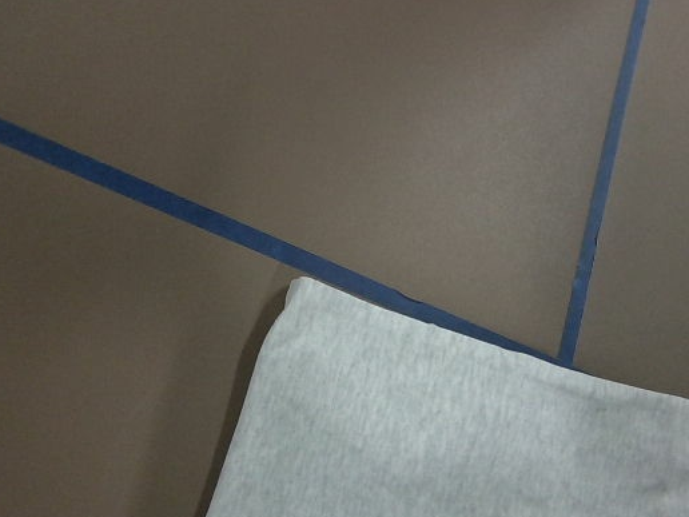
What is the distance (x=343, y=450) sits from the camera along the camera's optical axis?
0.281 meters

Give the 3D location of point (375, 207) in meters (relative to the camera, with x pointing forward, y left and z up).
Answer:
(0.313, -0.016, 0.026)

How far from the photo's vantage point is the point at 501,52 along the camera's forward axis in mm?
356

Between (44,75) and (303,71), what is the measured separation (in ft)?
0.388

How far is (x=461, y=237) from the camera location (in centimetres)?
32.4

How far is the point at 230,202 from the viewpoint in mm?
293

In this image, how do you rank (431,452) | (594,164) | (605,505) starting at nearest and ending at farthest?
(431,452) → (605,505) → (594,164)

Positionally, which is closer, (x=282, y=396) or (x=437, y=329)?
(x=282, y=396)

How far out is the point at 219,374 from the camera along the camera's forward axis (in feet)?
0.903

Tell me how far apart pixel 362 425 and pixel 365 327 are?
1.78 inches

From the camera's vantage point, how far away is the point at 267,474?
26.9 cm

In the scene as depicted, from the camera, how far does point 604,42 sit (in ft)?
1.253

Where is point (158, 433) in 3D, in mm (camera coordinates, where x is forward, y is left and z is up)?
(263, 78, -74)

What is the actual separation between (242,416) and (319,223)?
0.318 ft

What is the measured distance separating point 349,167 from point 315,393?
0.370 feet

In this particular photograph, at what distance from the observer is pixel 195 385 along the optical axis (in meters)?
0.271

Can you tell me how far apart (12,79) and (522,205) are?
0.254 metres

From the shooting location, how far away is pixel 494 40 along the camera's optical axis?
35.7 centimetres

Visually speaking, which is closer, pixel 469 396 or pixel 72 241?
pixel 72 241

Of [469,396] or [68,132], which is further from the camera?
[469,396]

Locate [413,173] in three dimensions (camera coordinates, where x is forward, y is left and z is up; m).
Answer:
(0.323, -0.036, 0.044)

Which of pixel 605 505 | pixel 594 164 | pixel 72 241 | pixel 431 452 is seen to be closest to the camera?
pixel 72 241

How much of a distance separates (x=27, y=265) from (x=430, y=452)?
0.642ft
